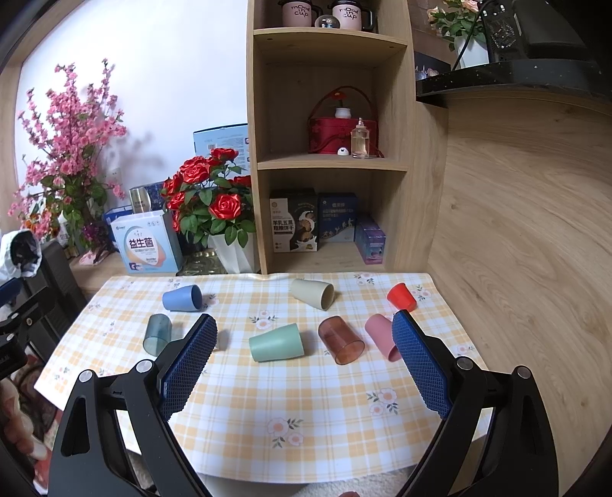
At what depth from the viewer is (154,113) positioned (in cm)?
75.7

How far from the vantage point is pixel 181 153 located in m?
0.865

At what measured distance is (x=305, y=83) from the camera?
732 millimetres

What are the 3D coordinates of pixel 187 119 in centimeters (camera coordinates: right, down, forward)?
(-48.2, -56.8, 79.4)

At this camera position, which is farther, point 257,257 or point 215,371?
point 257,257

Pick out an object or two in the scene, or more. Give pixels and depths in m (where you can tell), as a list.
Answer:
- green cup (275, 343): 0.442 m
- wooden shelf (332, 164): 0.571 m
- clear brown cup (340, 339)
- red cup (402, 296): 0.567 m
- beige cup (312, 293): 0.587 m
- pink cup (380, 336): 0.459 m

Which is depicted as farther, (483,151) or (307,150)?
(307,150)

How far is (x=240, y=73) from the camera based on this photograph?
71.7 cm

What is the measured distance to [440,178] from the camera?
1.918 feet

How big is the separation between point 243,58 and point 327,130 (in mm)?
491

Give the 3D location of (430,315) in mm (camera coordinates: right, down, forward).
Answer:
(346, 167, 558)

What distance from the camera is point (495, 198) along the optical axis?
38.0cm

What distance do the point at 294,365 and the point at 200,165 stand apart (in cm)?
51.8

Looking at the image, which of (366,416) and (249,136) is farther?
(249,136)

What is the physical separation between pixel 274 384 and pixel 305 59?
3.116 ft

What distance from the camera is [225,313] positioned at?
592mm

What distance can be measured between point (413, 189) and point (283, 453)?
696mm

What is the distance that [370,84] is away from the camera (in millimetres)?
724
